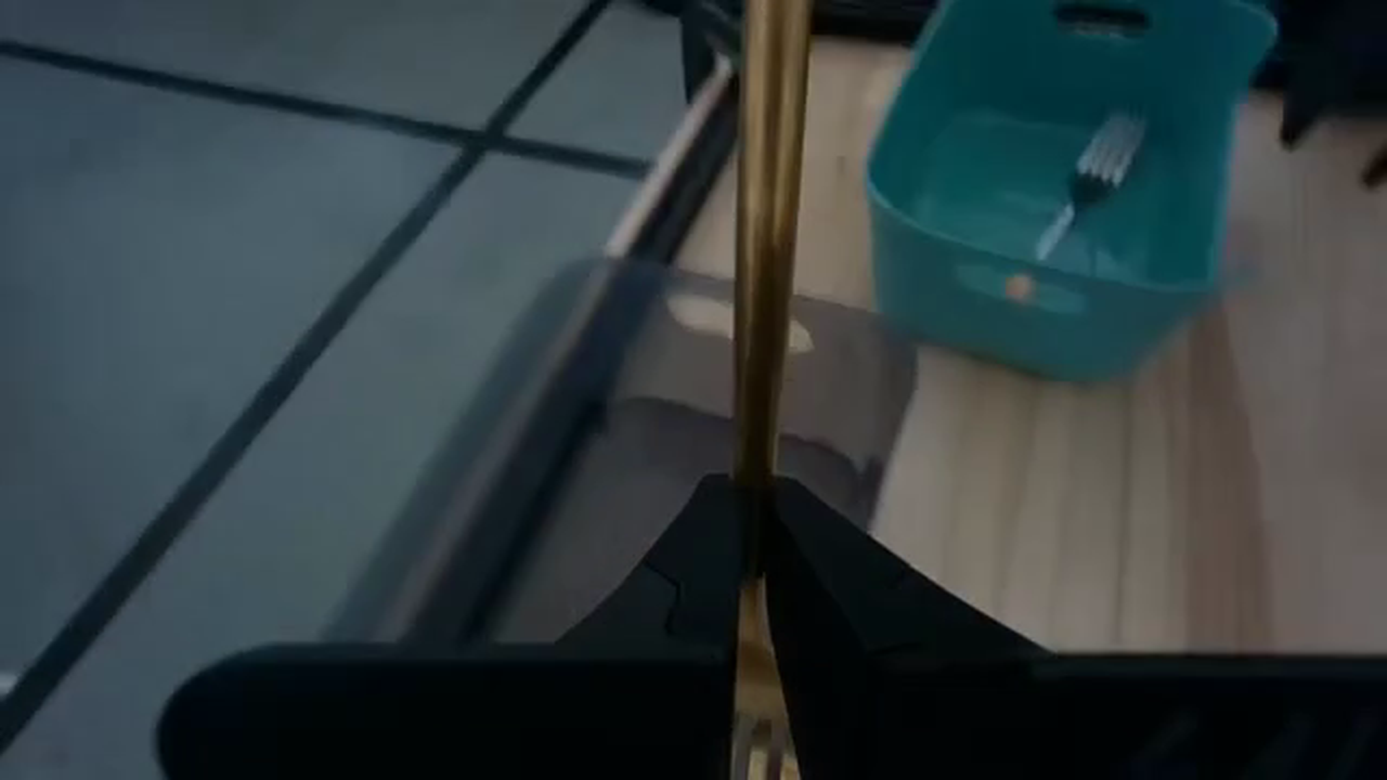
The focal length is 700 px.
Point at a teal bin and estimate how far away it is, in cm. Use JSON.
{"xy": [1028, 66], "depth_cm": 38.5}
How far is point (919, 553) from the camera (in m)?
0.27
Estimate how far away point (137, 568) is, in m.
1.20
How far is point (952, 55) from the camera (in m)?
0.36
